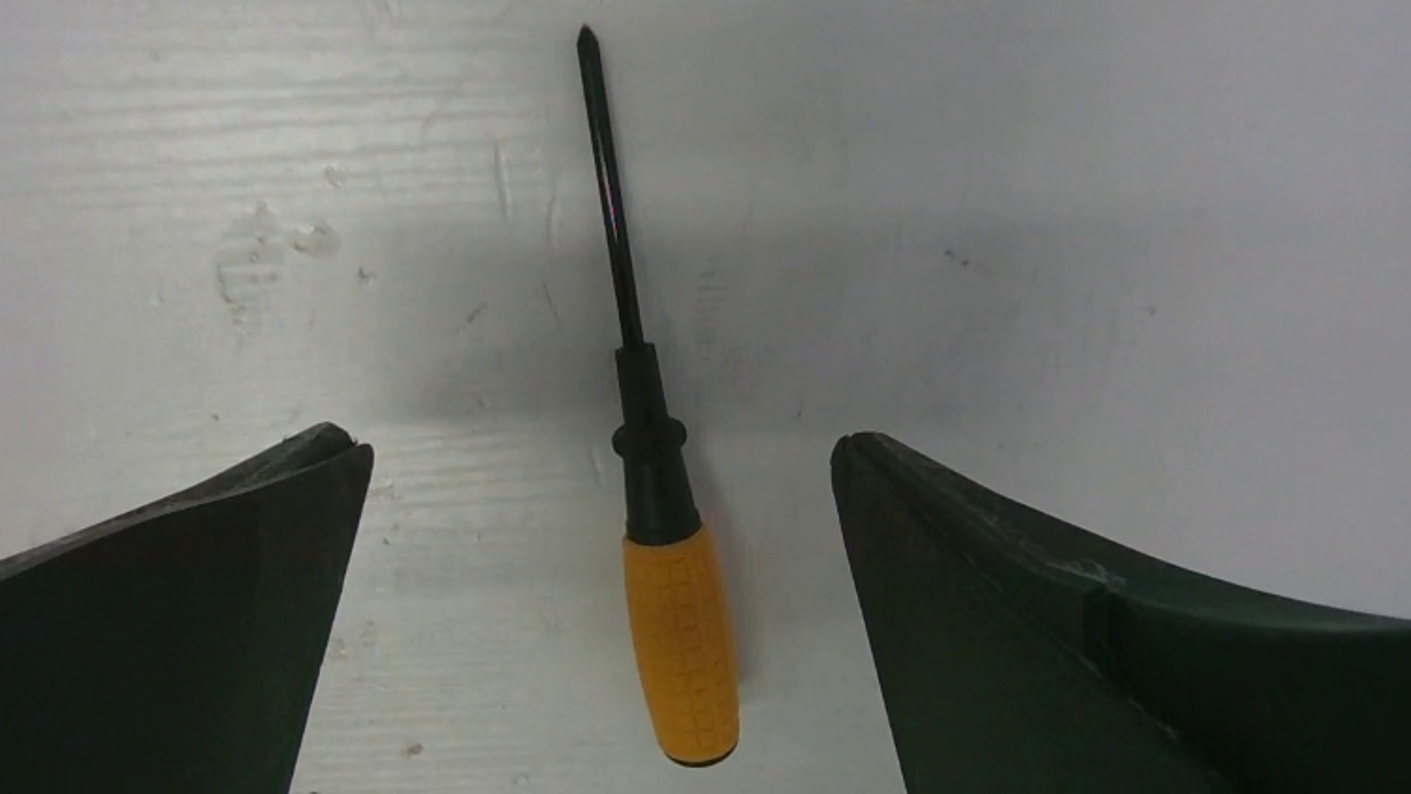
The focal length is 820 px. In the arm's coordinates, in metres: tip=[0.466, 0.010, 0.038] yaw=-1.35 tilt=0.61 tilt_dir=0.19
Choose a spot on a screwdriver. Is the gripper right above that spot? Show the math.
Screwdriver: pixel (670, 563)
Going straight down, the gripper lands at: (594, 384)
Gap right in the picture ~ 0.016 m
Gap up in the picture ~ -0.035 m
Picture right, in the arm's axes = (cos(yaw), sin(yaw)) = (cos(-1.35), sin(-1.35)) = (0.219, -0.976)
Picture up, in the arm's axes = (-sin(yaw), cos(yaw)) = (0.976, 0.219)
Move = gap right * picture right + gap up * picture up = 0.016 * (0.219, -0.976) + (-0.035) * (0.976, 0.219) = (-0.031, -0.023) m
Target = tip + move = (0.466, 0.010) + (-0.031, -0.023) = (0.435, -0.013) m
Distance to move = sqrt((-0.031)**2 + (-0.023)**2) = 0.039 m
Lined up (within 0.02 m)? 0.039 >= 0.02, so no
